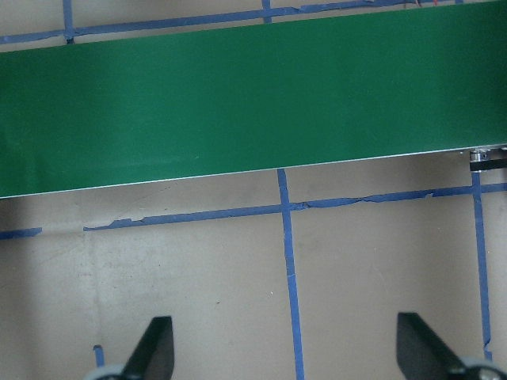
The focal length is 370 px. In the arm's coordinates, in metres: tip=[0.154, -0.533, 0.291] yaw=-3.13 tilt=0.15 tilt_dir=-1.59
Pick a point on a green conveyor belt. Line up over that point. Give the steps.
Green conveyor belt: at (388, 83)
Where the gripper would land: (265, 246)
Error right in the image ≈ 0.129 m
Error up in the image ≈ 0.175 m
Image right, in the arm's axes = (cos(yaw), sin(yaw)) = (cos(-3.13), sin(-3.13)) = (-1.000, -0.012)
Image up, in the arm's axes = (-sin(yaw), cos(yaw)) = (0.012, -1.000)
Move = error right · image right + error up · image up = 0.129 · (-1.000, -0.012) + 0.175 · (0.012, -1.000) = (-0.127, -0.177) m
New position = tip + move = (0.154, -0.533) + (-0.127, -0.177) = (0.027, -0.710) m
Length of the move = √((-0.127)² + (-0.177)²) = 0.218 m
Lined up to begin with (within 0.02 m)? 0.218 ≥ 0.02, so no
